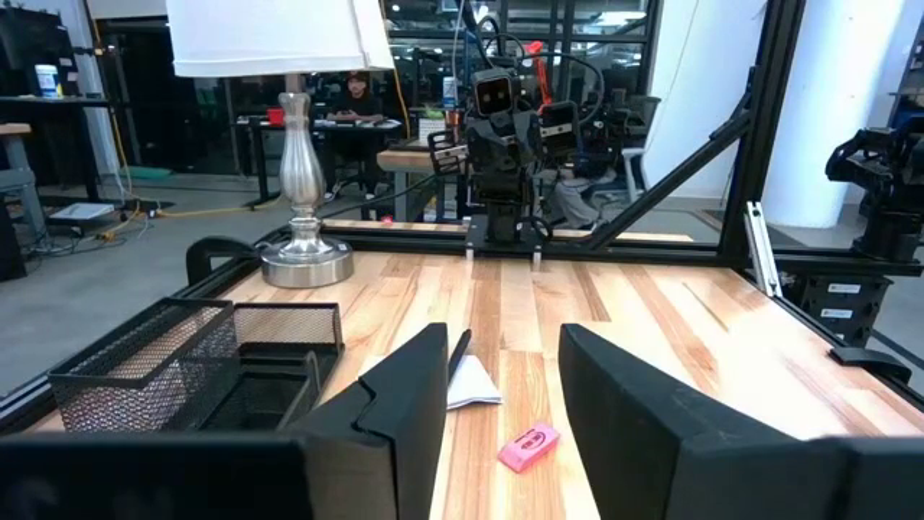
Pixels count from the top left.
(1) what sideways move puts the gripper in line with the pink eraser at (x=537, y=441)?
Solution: 4.3 cm to the right.
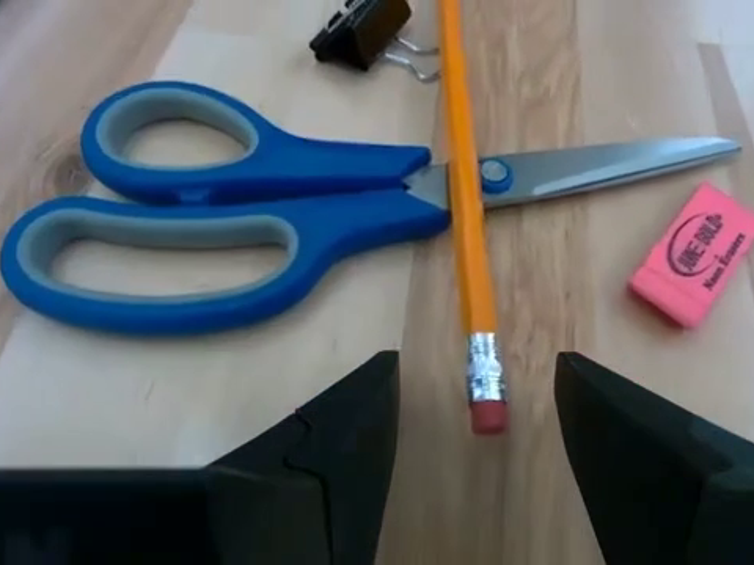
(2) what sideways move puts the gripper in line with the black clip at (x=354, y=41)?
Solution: 3.5 cm to the left.
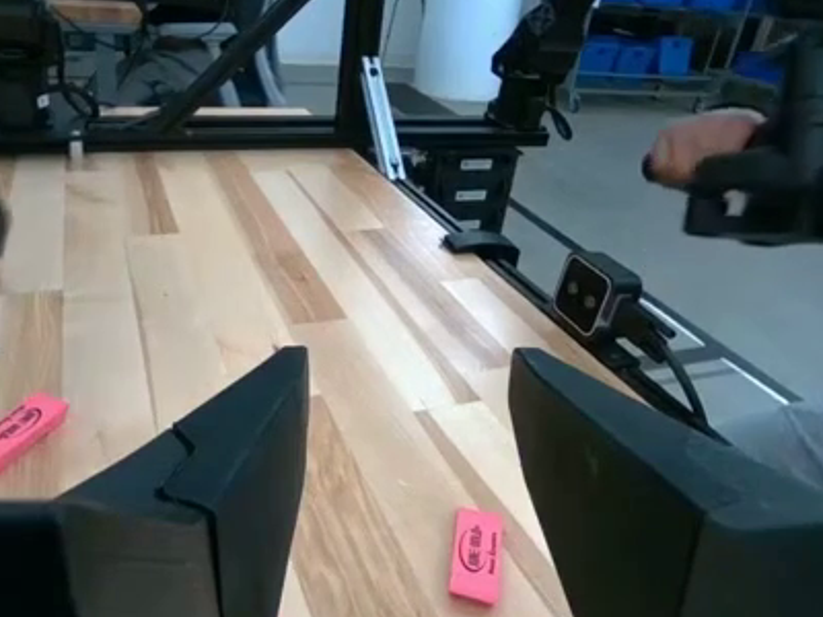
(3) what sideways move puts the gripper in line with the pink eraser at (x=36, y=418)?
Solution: 16.4 cm to the left.
